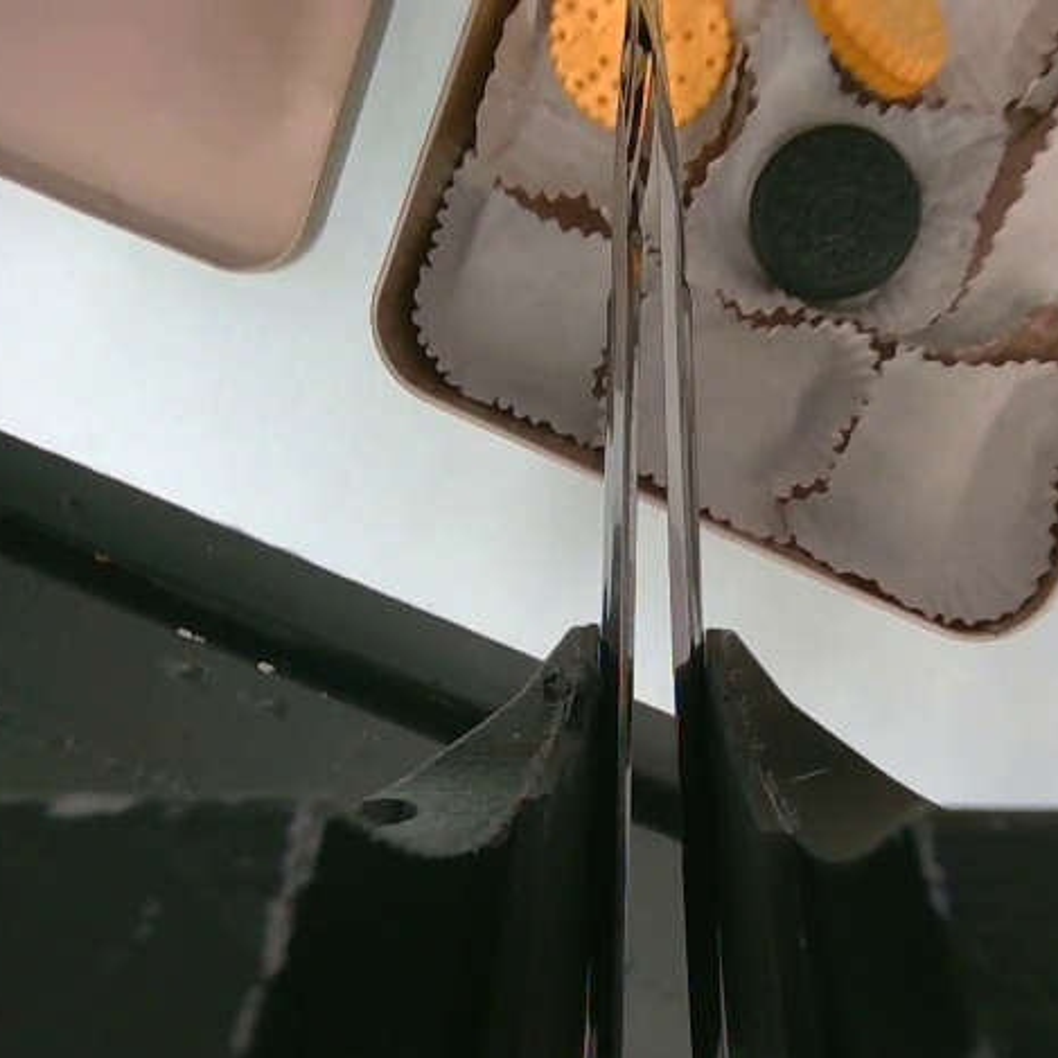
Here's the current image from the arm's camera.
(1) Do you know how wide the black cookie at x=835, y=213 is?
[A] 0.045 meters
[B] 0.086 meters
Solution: A
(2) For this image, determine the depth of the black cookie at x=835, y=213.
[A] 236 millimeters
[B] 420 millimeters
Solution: A
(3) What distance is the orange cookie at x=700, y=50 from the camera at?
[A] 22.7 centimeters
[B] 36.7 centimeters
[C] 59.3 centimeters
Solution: A
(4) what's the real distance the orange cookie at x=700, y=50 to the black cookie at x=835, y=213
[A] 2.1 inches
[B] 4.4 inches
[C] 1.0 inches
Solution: A
